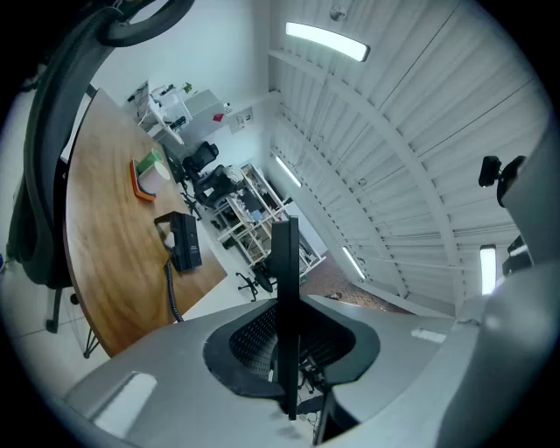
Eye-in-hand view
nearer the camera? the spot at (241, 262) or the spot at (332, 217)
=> The spot at (241, 262)
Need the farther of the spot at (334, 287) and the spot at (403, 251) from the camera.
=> The spot at (334, 287)
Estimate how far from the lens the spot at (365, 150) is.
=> Approximately 5.3 feet
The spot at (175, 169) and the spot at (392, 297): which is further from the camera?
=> The spot at (392, 297)
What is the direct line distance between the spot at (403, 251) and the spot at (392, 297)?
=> Approximately 5.6 feet
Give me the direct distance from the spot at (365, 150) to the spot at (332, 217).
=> Approximately 7.6 feet
